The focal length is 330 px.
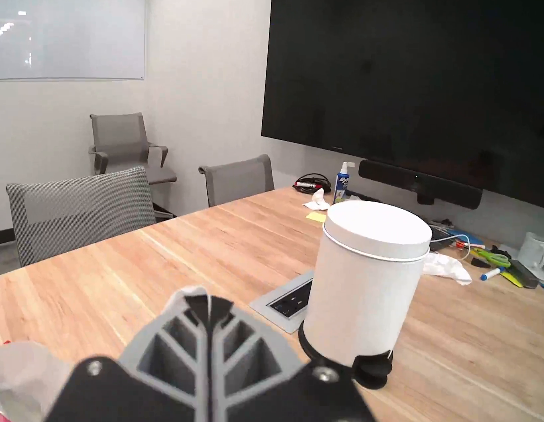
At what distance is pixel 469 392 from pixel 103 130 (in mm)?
2567

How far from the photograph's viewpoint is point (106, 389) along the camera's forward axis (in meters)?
0.065

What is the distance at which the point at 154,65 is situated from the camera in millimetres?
2426

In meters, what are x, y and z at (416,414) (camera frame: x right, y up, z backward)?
(0.241, -0.325, -0.501)

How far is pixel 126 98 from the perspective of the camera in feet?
8.127

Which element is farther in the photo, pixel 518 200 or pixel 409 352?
pixel 518 200

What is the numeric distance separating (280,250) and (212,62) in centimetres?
152.7

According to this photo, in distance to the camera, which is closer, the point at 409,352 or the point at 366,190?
the point at 409,352

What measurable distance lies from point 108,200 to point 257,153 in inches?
43.40

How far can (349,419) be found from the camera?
6.4 cm

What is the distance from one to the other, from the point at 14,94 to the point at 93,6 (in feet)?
2.869

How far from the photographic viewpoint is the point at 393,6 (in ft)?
3.810

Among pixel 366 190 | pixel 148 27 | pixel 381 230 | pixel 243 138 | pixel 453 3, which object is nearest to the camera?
pixel 381 230

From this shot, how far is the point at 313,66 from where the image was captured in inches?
56.51

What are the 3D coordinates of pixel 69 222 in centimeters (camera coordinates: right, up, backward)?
(-60.9, -3.4, -88.4)

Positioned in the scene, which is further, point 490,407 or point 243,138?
point 243,138

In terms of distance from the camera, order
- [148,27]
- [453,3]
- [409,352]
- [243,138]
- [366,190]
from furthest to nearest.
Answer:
[148,27]
[243,138]
[366,190]
[453,3]
[409,352]

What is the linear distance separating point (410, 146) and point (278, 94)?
0.665 metres

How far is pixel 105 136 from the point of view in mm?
2295

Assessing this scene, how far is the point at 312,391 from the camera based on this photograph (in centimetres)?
7.2

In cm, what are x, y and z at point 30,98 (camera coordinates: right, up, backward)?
(-166.4, 81.4, -191.5)

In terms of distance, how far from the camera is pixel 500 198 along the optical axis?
1.197m

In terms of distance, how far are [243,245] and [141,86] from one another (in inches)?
86.02
